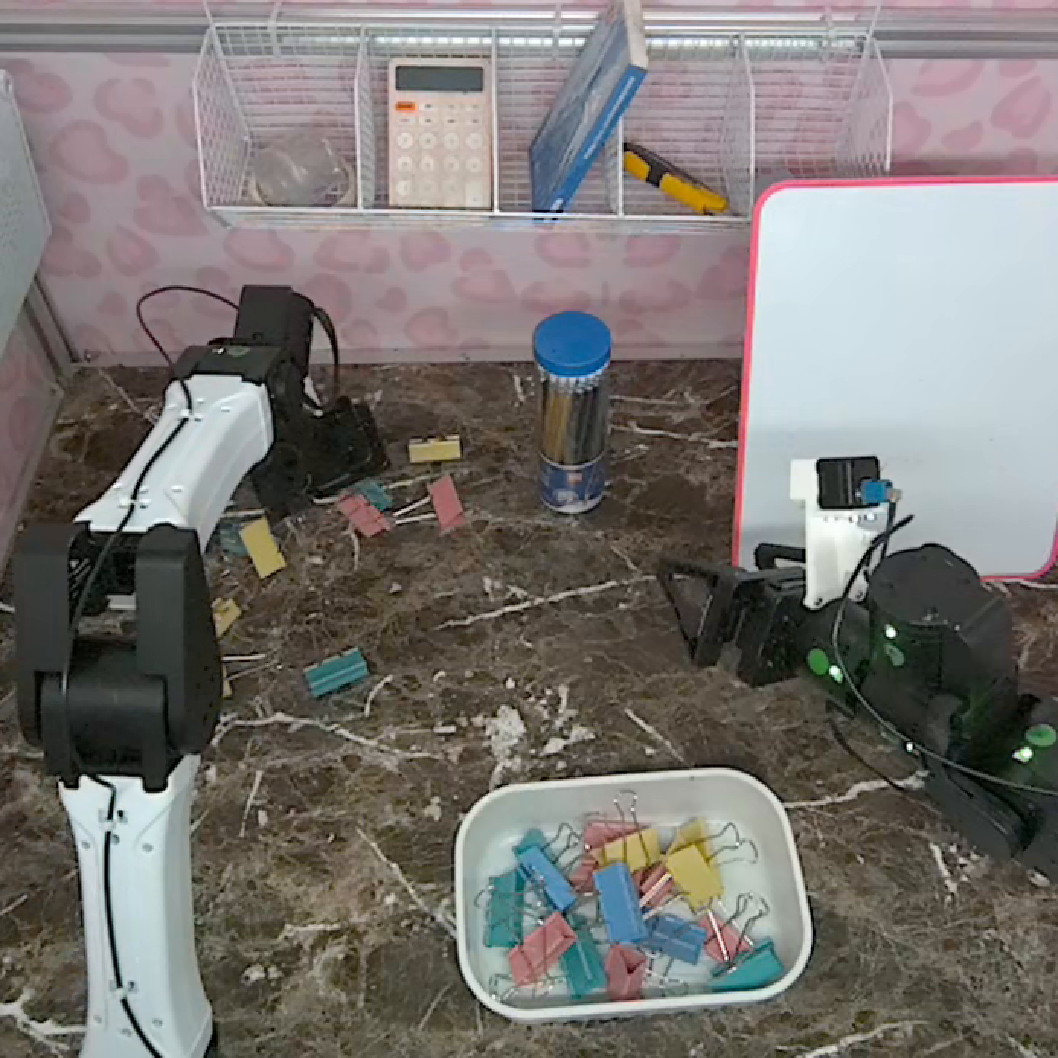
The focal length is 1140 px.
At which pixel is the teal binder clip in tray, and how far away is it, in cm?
(506, 891), 85.2 cm
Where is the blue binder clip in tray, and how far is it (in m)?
(548, 877), 0.850 m
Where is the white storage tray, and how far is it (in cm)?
(580, 891), 83.4 cm
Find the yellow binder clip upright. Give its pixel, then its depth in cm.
(259, 538), 104.7 cm
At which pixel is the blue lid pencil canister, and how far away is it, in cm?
(573, 349), 96.6 cm
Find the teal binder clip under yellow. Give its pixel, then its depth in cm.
(345, 673), 97.5 cm
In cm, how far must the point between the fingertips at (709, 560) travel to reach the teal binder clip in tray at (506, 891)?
29.8
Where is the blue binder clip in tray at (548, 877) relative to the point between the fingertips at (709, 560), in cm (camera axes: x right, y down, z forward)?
-11.1, 24.3, 6.6
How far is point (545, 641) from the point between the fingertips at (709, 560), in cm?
27.0
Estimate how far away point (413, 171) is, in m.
0.970
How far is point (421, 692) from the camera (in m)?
0.982
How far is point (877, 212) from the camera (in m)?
0.842
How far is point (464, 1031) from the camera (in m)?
0.812
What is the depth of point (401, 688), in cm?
98.7
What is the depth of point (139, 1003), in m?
0.633
